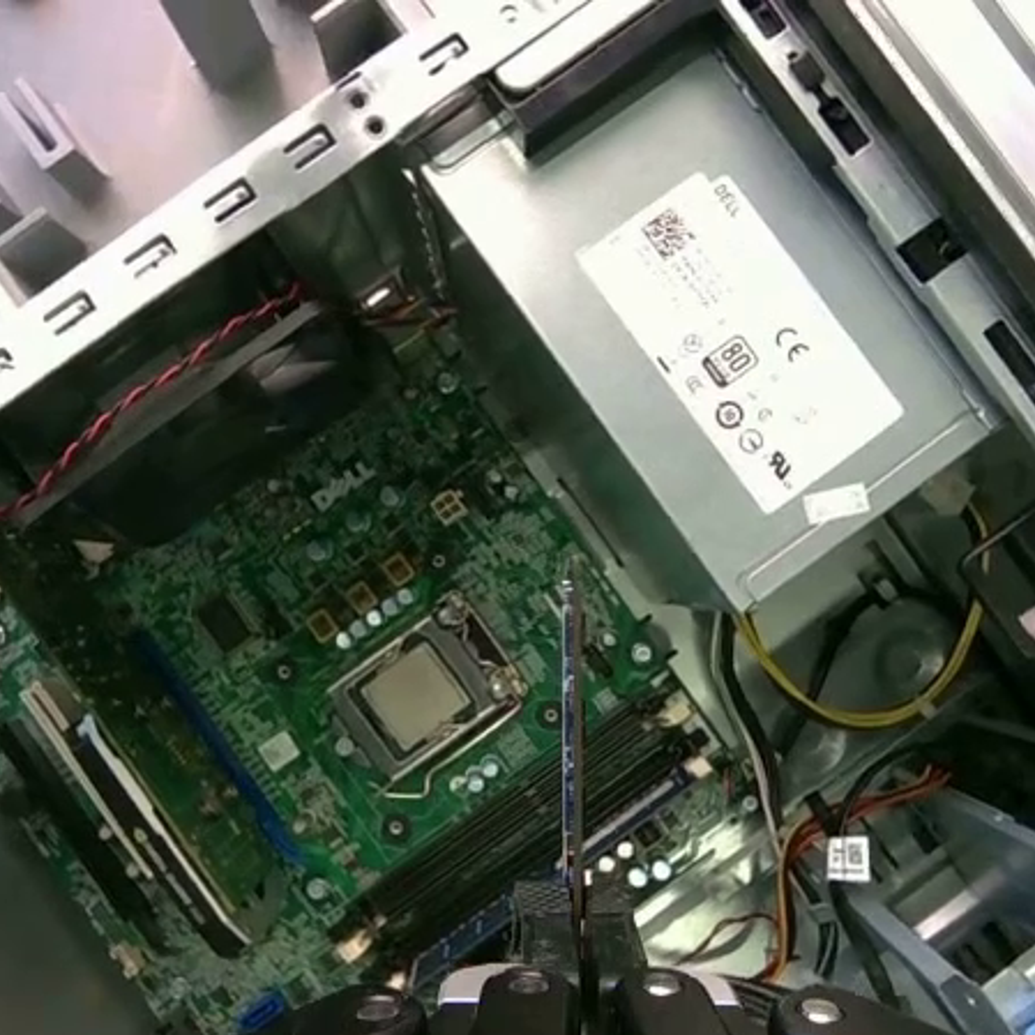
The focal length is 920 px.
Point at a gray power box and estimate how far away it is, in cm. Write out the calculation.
Pixel: (731, 379)
Endpoints: (563, 148), (845, 536)
Size in the image = √((845 - 563)² + (536 - 148)²) = 480 px
Real size ≈ 11.7 cm
Depth = focal length × real size / size in the image = 920 × 11.7 / 480 = 22.4 cm
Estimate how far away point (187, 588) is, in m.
0.360
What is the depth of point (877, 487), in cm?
22.1
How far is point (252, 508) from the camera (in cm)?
36.1
